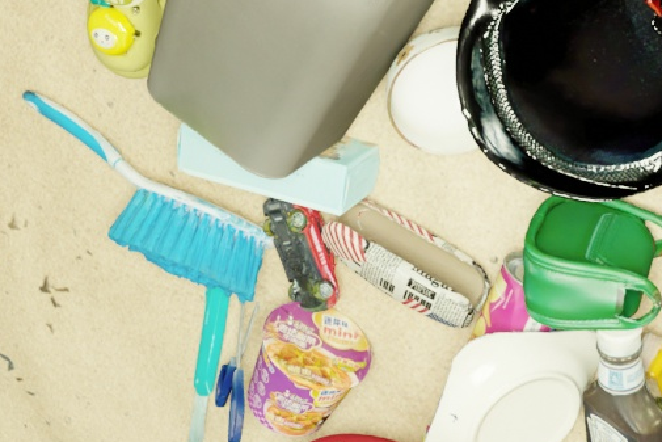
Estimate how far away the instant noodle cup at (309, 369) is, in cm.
117.4
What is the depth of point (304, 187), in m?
1.084
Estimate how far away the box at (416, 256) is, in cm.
110.4
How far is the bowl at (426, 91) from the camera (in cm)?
101.7
